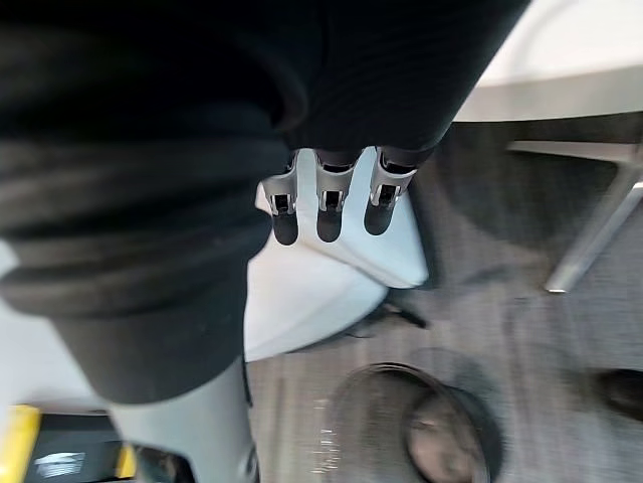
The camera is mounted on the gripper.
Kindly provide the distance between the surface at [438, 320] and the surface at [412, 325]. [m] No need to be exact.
~0.06 m
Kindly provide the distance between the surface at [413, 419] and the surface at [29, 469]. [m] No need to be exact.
~1.21 m
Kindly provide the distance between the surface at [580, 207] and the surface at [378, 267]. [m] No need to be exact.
~0.38 m
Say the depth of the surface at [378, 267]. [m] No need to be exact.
~0.46 m
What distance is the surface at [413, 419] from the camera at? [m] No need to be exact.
~0.57 m
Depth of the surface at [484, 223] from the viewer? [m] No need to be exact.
~0.62 m
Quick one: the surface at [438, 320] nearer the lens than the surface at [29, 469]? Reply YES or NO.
YES
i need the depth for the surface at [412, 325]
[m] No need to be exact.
~0.66 m
